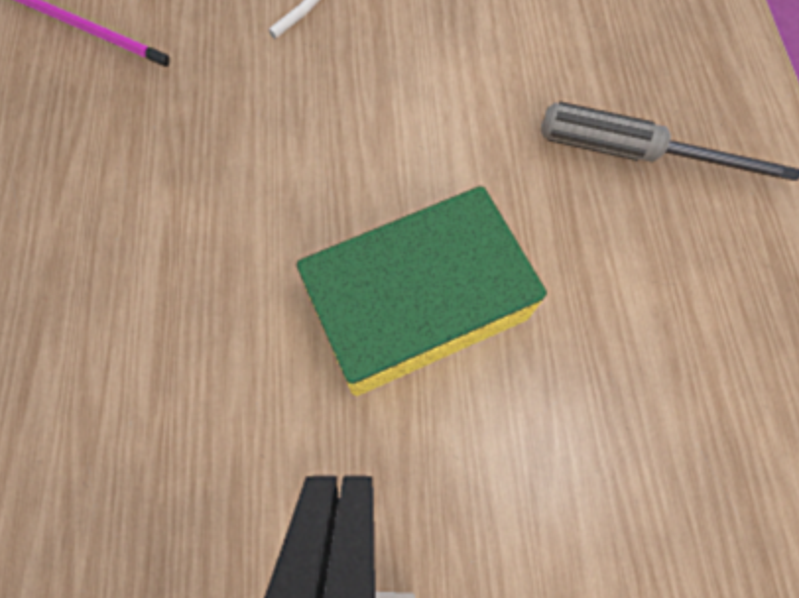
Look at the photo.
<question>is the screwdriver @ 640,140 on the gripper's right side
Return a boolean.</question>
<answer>True</answer>
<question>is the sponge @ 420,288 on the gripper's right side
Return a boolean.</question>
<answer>True</answer>
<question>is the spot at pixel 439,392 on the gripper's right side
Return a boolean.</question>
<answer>True</answer>
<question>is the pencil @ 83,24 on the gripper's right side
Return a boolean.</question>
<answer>False</answer>
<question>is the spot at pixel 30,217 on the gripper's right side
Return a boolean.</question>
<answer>False</answer>
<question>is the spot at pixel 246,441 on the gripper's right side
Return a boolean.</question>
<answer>False</answer>
